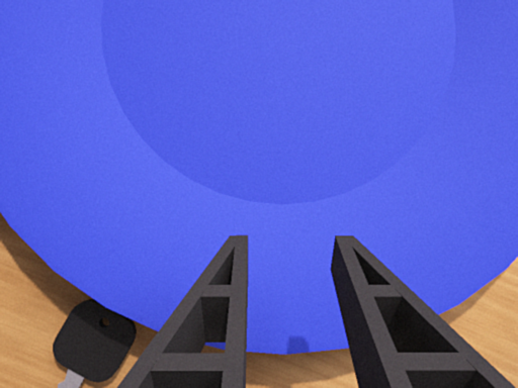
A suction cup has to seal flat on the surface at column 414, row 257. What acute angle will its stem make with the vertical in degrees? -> 13 deg
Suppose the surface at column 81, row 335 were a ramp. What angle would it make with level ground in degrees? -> 0 deg
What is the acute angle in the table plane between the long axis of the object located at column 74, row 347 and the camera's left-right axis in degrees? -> 61 deg
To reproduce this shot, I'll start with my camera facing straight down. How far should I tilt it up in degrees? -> 4 deg
